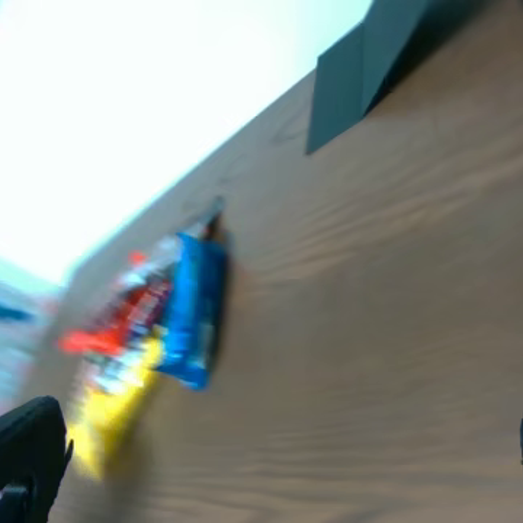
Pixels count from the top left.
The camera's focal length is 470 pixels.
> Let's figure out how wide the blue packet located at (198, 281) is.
about 2.0 inches
